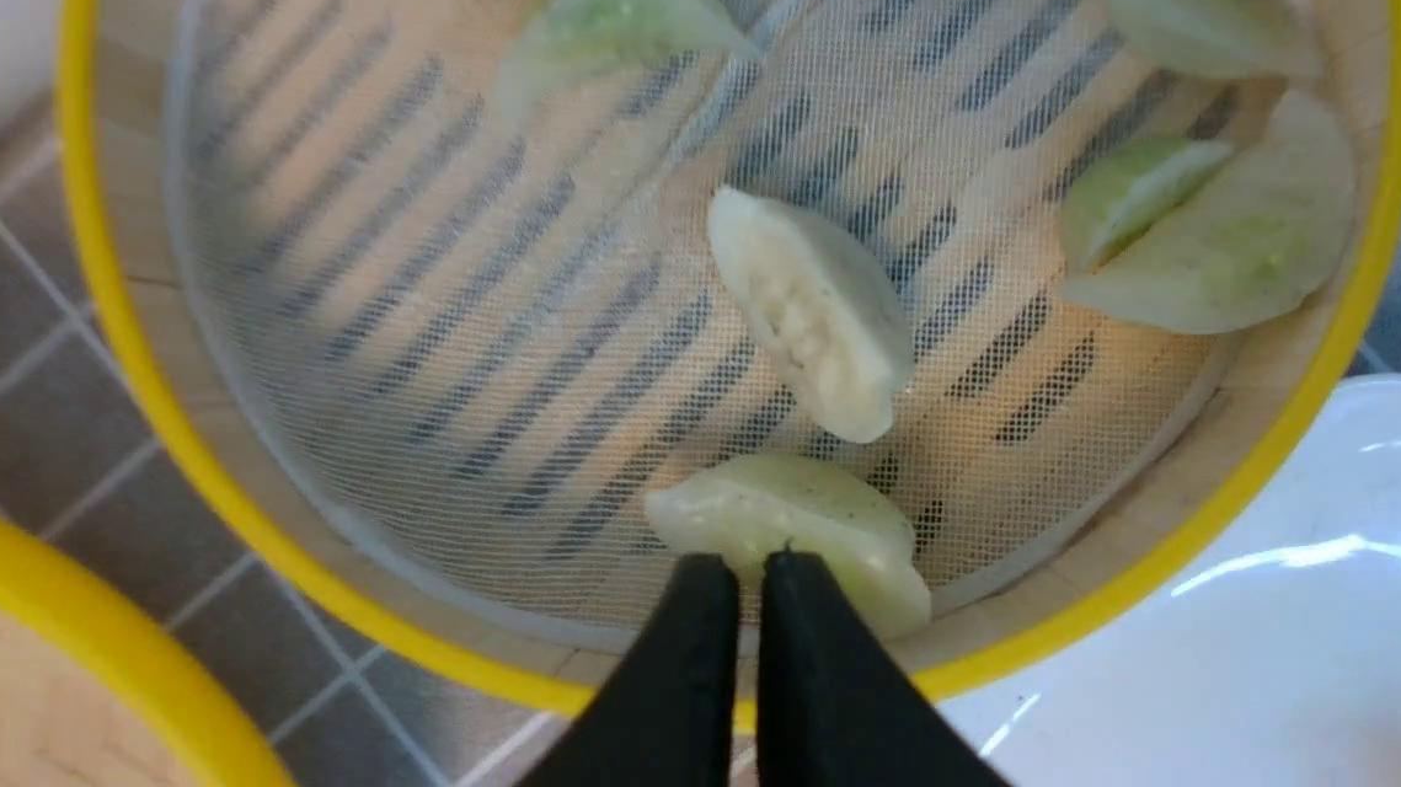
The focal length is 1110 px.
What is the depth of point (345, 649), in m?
0.28
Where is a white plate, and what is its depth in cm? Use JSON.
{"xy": [1300, 668], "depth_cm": 25.1}
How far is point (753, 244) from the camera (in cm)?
24.0
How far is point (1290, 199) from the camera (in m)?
0.22
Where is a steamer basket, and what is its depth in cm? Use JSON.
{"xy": [426, 330], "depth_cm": 24.9}
